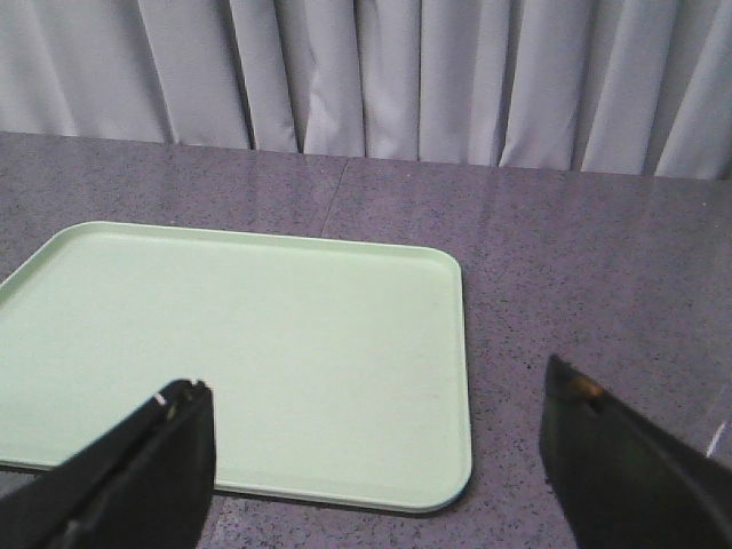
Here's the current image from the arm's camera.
Input: Could you check if the spot at [667, 72] is closer to the camera than 100 cm? Answer yes or no.
Output: Yes
Input: what depth is the spot at [79, 102] at
Output: Close to 74.8 cm.
Input: Is the spot at [145, 203] less than 80 cm from the camera? Answer yes or no.
Output: Yes
Input: What depth would a depth sensor at the camera report for the spot at [183, 455]?
Output: I'd say 10.0 cm.
Input: What is the distance between the camera and the spot at [703, 77]?
Output: About 62.3 cm from the camera.
Input: Where along the depth axis is the spot at [132, 398], counting from the camera?
Output: It's 38.0 cm away.
